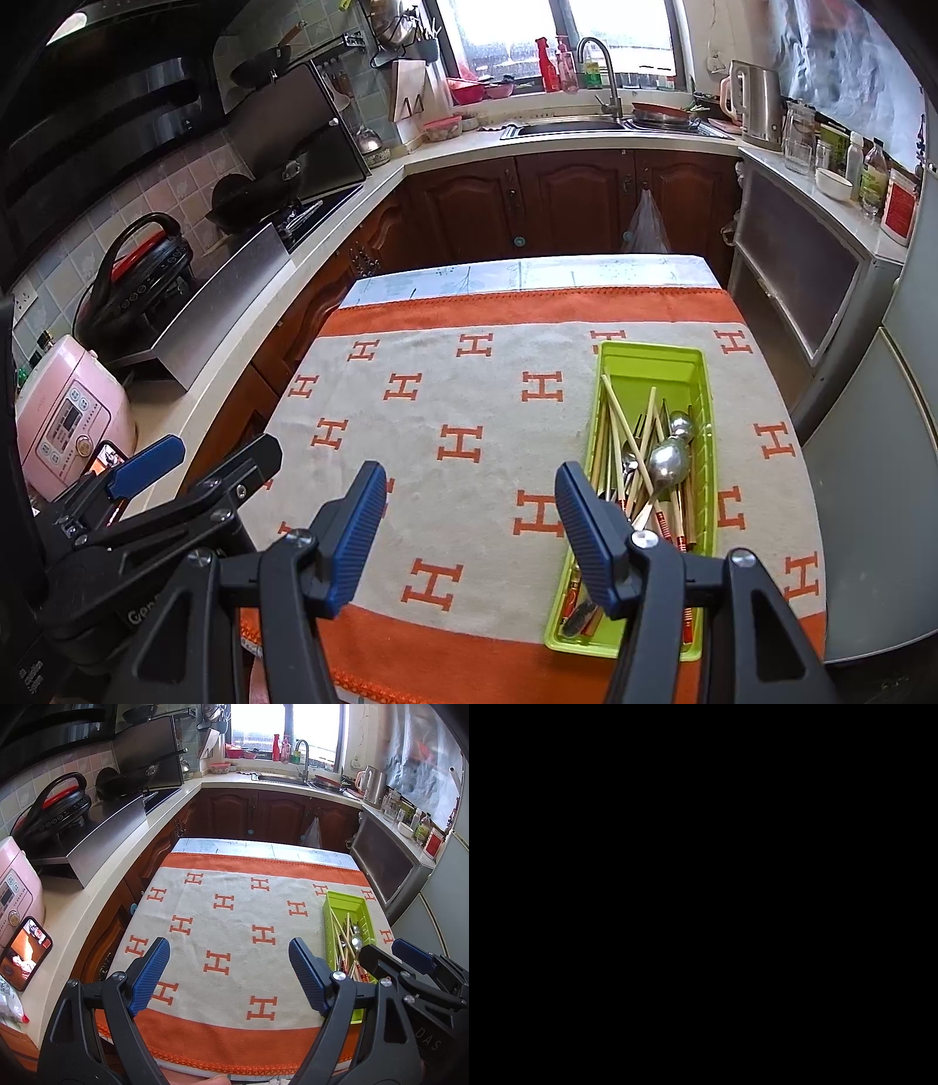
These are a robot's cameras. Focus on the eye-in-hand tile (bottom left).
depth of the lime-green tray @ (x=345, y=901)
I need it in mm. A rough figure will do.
Roughly 385 millimeters.
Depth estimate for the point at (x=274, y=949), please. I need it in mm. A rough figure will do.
Roughly 334 millimeters.
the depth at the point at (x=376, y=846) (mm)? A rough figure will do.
Roughly 779 millimeters.
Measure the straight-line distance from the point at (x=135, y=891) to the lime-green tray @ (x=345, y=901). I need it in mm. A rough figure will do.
Roughly 582 millimeters.
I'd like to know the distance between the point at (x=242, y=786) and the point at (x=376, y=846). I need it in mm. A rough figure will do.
Roughly 885 millimeters.
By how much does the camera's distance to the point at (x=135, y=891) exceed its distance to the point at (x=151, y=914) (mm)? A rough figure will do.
Roughly 95 millimeters.
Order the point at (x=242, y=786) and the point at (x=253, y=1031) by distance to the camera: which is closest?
The point at (x=253, y=1031).
